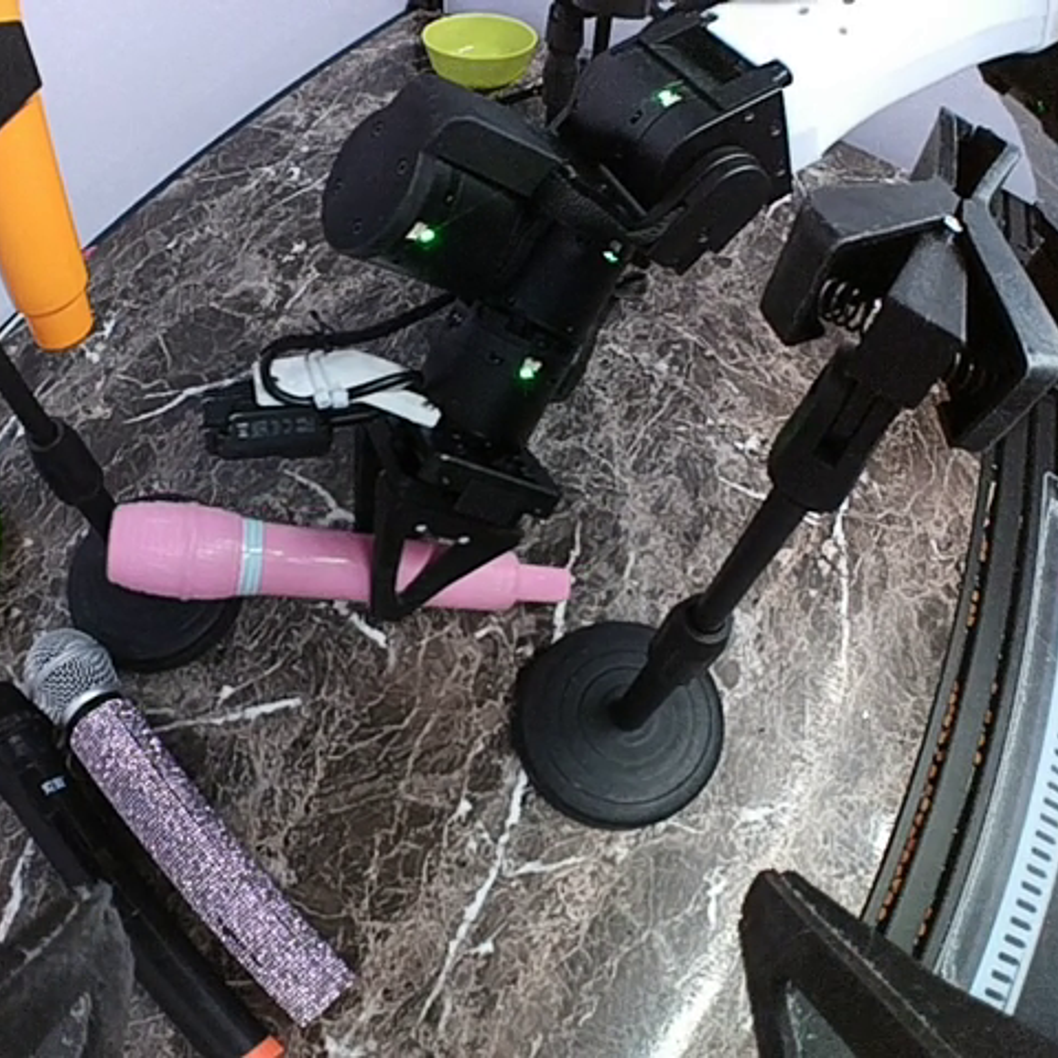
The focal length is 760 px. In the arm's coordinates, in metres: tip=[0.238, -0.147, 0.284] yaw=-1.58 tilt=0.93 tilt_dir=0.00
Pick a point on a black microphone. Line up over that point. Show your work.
Black microphone: at (9, 737)
Going straight down, the gripper lands at: (443, 925)
Error right in the picture ≈ -0.217 m
Error up in the picture ≈ 0.079 m
Picture right, in the arm's axes = (cos(yaw), sin(yaw)) = (cos(-1.58), sin(-1.58)) = (-0.009, -1.000)
Picture up, in the arm's axes = (-sin(yaw), cos(yaw)) = (1.000, -0.009)
Move = error right × picture right + error up × picture up = -0.217 × (-0.009, -1.000) + 0.079 × (1.000, -0.009) = (0.081, 0.216) m
New position = tip + move = (0.238, -0.147) + (0.081, 0.216) = (0.319, 0.069) m
Length of the move = √(0.081² + 0.216²) = 0.231 m
Lined up before moving (within 0.02 m)? 0.231 ≥ 0.02, so no
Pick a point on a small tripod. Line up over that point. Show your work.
Small tripod: at (911, 265)
Going straight down, the gripper lands at: (443, 925)
Error right in the picture ≈ 0.076 m
Error up in the picture ≈ 0.085 m
Picture right, in the arm's axes = (cos(yaw), sin(yaw)) = (cos(-1.58), sin(-1.58)) = (-0.009, -1.000)
Picture up, in the arm's axes = (-sin(yaw), cos(yaw)) = (1.000, -0.009)
Move = error right × picture right + error up × picture up = 0.076 × (-0.009, -1.000) + 0.085 × (1.000, -0.009) = (0.084, -0.077) m
New position = tip + move = (0.238, -0.147) + (0.084, -0.077) = (0.322, -0.224) m
Length of the move = √(0.084² + (-0.077)²) = 0.114 m
Lined up before moving (within 0.02 m)? 0.114 ≥ 0.02, so no
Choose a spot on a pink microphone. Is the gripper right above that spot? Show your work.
Pink microphone: at (170, 549)
Going straight down, the gripper lands at: (443, 925)
Error right in the picture ≈ -0.116 m
Error up in the picture ≈ 0.155 m
Picture right, in the arm's axes = (cos(yaw), sin(yaw)) = (cos(-1.58), sin(-1.58)) = (-0.009, -1.000)
Picture up, in the arm's axes = (-sin(yaw), cos(yaw)) = (1.000, -0.009)
Move = error right × picture right + error up × picture up = -0.116 × (-0.009, -1.000) + 0.155 × (1.000, -0.009) = (0.156, 0.115) m
New position = tip + move = (0.238, -0.147) + (0.156, 0.115) = (0.394, -0.032) m
Length of the move = √(0.156² + 0.115²) = 0.194 m
Lined up (within 0.02 m)? 0.194 ≥ 0.02, so no
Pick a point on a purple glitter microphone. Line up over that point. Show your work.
Purple glitter microphone: at (73, 684)
Going straight down, the gripper lands at: (443, 925)
Error right in the picture ≈ -0.183 m
Error up in the picture ≈ 0.108 m
Picture right, in the arm's axes = (cos(yaw), sin(yaw)) = (cos(-1.58), sin(-1.58)) = (-0.009, -1.000)
Picture up, in the arm's axes = (-sin(yaw), cos(yaw)) = (1.000, -0.009)
Move = error right × picture right + error up × picture up = -0.183 × (-0.009, -1.000) + 0.108 × (1.000, -0.009) = (0.110, 0.182) m
New position = tip + move = (0.238, -0.147) + (0.110, 0.182) = (0.348, 0.035) m
Length of the move = √(0.110² + 0.182²) = 0.213 m
Lined up before moving (within 0.02 m)? 0.213 ≥ 0.02, so no
